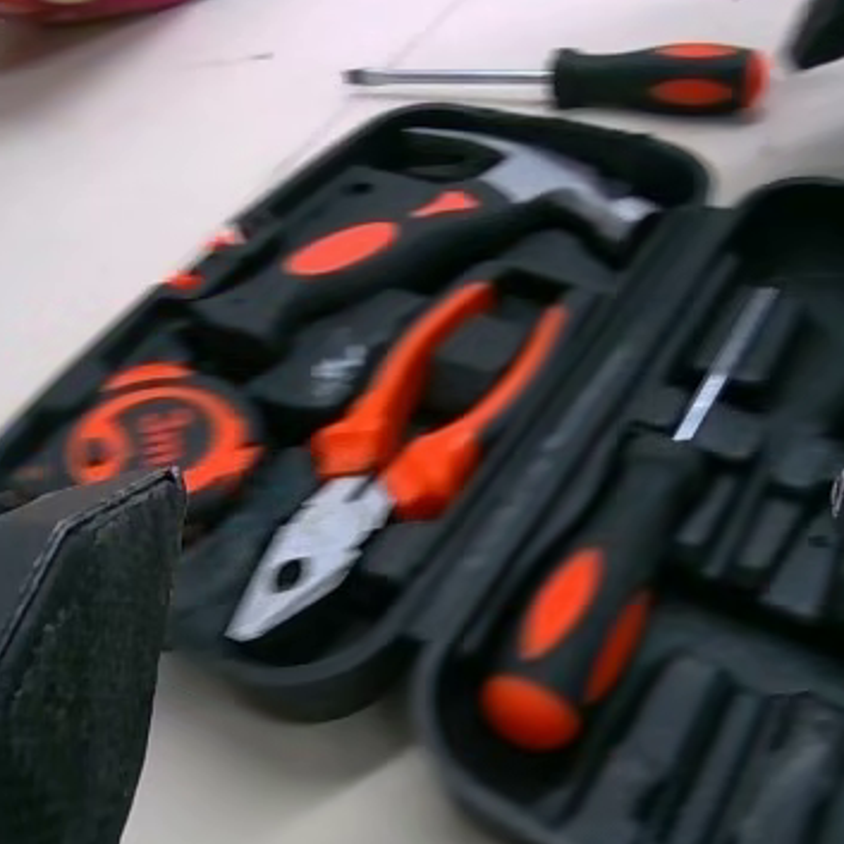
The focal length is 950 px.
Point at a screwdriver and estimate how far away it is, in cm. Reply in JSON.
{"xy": [673, 77], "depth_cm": 38.5}
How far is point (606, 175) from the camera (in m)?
0.348
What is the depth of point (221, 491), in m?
0.251
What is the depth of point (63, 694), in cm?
6.8
